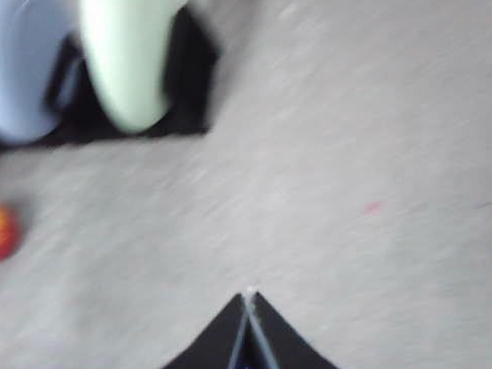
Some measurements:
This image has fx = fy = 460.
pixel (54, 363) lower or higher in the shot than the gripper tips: lower
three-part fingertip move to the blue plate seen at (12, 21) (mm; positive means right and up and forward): (-230, 87, 371)
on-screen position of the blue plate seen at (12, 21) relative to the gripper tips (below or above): above
